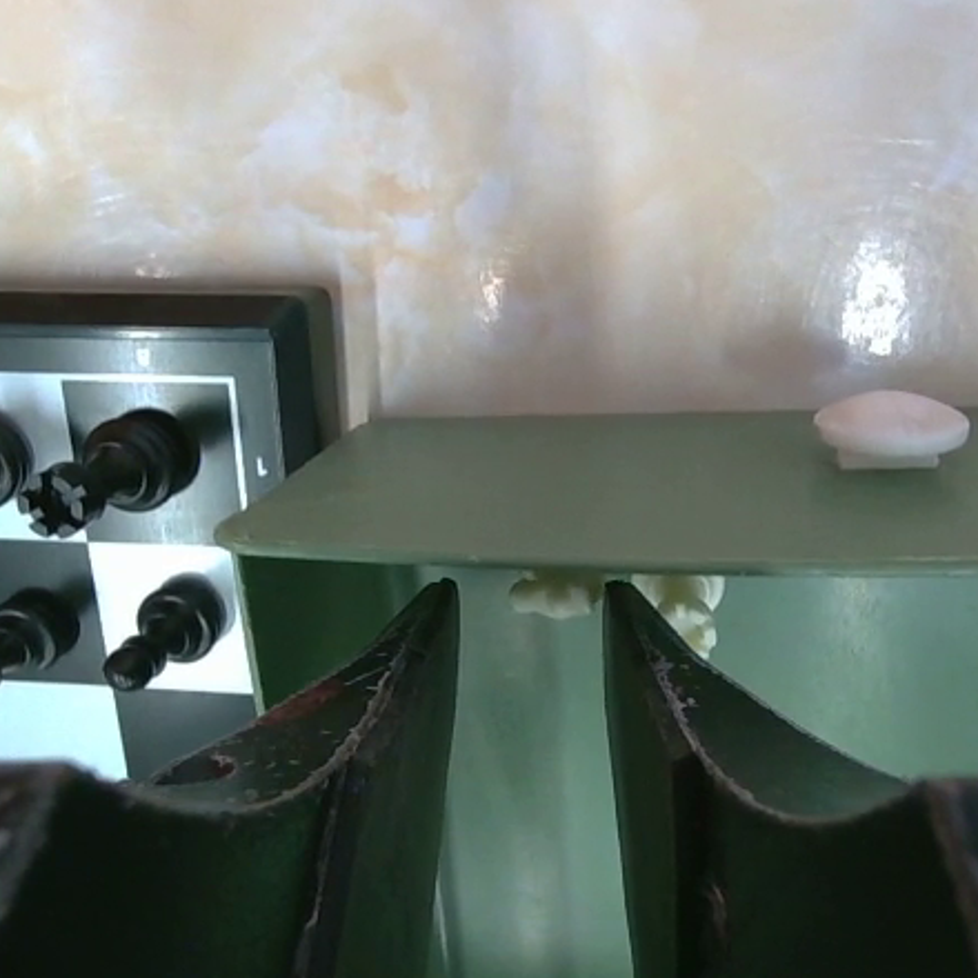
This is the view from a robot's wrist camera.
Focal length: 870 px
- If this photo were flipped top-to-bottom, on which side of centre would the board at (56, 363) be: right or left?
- left
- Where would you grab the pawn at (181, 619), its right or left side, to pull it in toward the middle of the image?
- right
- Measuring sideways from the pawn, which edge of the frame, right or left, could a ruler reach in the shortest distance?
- left
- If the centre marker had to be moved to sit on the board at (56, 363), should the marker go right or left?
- left
